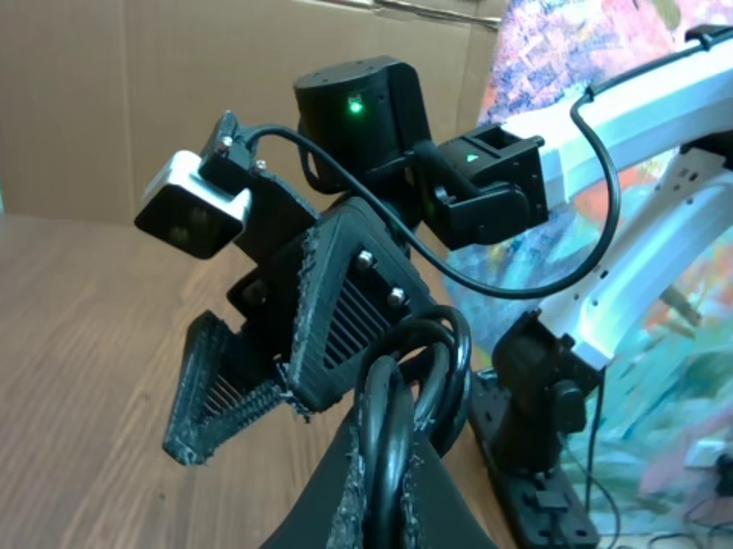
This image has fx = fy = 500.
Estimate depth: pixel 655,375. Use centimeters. 120.5 cm.
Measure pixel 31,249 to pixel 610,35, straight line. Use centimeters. 100.8 cm.
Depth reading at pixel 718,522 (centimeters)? 143.2 cm.
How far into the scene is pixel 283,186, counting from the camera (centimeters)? 24.4 cm.
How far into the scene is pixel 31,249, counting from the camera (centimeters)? 77.7 cm.
